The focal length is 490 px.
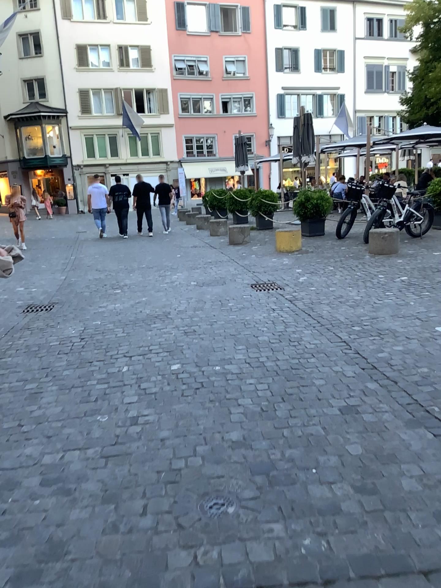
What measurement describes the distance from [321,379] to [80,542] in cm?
189

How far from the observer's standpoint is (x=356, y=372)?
3320mm

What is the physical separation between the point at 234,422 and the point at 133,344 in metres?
1.79

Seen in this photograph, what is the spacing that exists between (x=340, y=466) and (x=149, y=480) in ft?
2.79

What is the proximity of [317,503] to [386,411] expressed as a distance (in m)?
0.96

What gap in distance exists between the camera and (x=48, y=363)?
3.92 m

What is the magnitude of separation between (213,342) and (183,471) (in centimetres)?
197

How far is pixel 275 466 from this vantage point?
86.9 inches

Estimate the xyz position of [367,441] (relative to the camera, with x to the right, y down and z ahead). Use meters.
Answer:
(0.72, 0.75, 2.39)

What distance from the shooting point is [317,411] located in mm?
2748

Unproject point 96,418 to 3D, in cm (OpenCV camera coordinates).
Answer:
(-71, 76, 284)

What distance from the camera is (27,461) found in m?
2.42

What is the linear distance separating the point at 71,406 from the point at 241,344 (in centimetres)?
152

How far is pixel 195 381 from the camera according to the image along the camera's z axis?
3307mm

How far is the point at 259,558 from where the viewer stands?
1.66 m

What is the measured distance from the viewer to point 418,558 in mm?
1631

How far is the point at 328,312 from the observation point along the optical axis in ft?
16.0

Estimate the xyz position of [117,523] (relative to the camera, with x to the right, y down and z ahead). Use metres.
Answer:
(-0.40, 0.91, 1.89)
